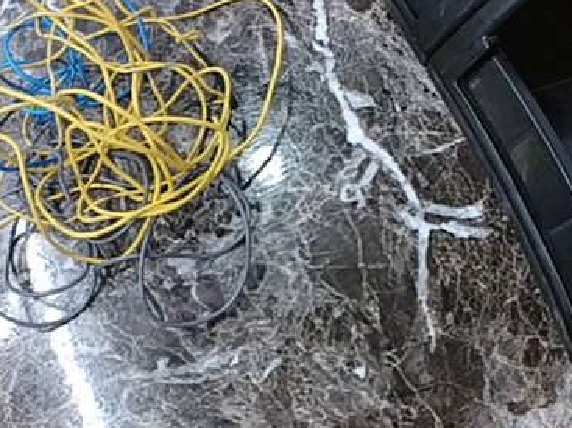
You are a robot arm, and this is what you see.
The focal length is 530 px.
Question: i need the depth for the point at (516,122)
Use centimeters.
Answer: Approx. 15.9 centimeters.

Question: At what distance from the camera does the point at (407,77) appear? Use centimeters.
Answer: Approx. 21.9 centimeters.

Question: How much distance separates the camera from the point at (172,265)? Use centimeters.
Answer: Approx. 20.2 centimeters.

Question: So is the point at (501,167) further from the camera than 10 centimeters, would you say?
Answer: Yep.

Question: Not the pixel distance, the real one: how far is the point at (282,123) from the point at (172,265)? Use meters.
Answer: Approx. 0.072 meters.

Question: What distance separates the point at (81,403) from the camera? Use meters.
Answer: Approx. 0.187 meters.

